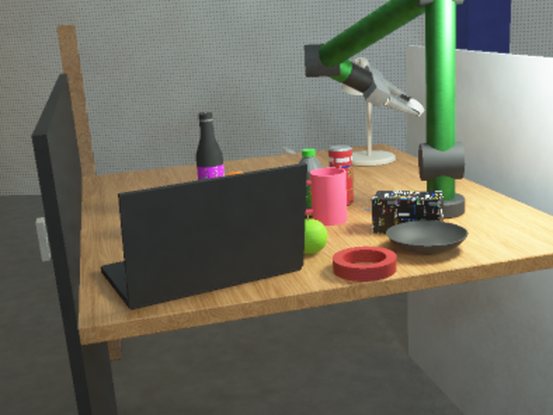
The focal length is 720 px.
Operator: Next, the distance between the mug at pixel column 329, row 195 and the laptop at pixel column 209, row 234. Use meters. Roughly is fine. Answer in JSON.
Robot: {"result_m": 0.4}
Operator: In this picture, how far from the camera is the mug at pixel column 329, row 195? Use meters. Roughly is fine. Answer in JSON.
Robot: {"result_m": 1.5}
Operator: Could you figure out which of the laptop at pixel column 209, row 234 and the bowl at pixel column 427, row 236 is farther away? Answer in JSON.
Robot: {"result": "bowl"}
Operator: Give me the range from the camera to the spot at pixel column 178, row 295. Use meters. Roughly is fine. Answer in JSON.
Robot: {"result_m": 1.2}
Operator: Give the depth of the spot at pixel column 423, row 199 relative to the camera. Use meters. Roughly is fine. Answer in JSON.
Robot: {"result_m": 1.4}
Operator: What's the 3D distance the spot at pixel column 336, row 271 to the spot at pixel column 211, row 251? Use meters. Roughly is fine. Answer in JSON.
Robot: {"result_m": 0.2}
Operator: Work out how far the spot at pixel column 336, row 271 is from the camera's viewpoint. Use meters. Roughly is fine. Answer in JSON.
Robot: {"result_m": 1.2}
